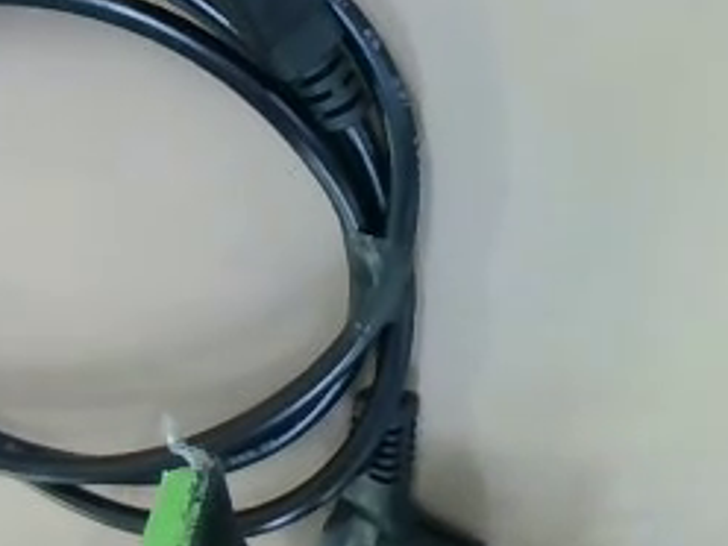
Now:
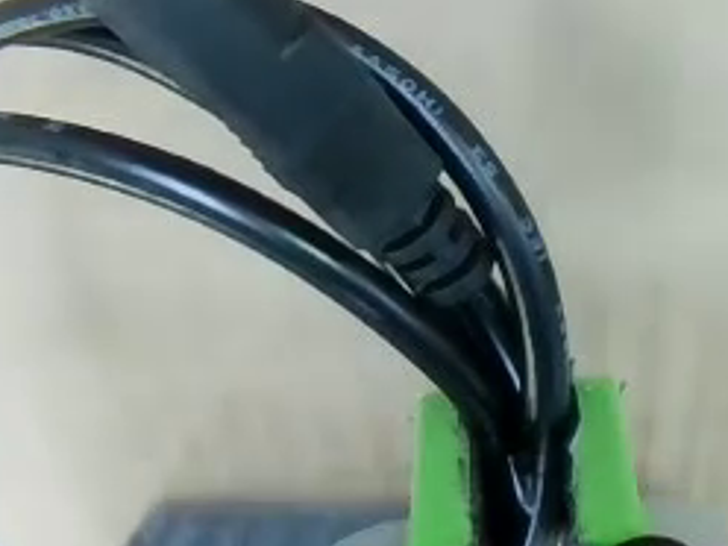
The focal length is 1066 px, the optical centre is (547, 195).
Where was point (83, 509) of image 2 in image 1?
out of view
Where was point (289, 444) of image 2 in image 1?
out of view
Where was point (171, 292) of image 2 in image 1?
out of view
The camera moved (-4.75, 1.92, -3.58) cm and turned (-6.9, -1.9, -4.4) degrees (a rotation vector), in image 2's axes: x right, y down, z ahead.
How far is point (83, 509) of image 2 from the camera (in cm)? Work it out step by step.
In image 1: out of view, so can't triangulate
Depth ≈ 36.3 cm
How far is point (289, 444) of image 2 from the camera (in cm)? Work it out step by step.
In image 1: out of view, so can't triangulate
Depth ≈ 33.8 cm
